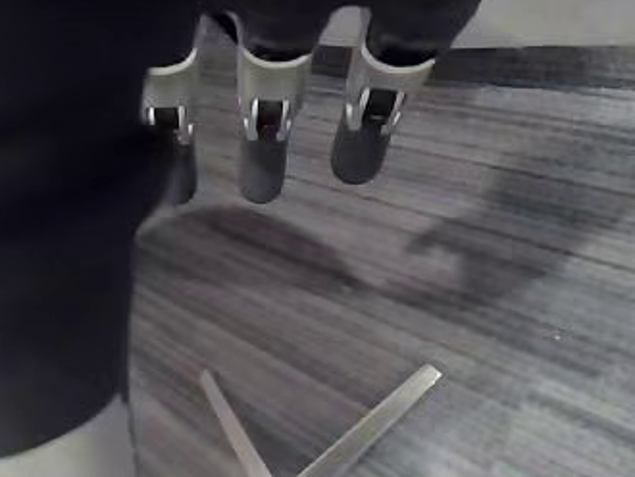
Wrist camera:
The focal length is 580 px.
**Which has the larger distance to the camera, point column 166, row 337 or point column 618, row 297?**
The more distant is point column 166, row 337.

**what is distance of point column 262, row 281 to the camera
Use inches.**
32.6 inches from the camera.

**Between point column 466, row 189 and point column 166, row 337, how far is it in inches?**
18.7 inches or so.

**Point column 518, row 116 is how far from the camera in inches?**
Looks like 28.6 inches.

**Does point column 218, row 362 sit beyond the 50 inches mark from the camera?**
no

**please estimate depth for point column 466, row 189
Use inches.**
Approximately 28.8 inches.

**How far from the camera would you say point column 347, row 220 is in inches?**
Close to 31.2 inches.

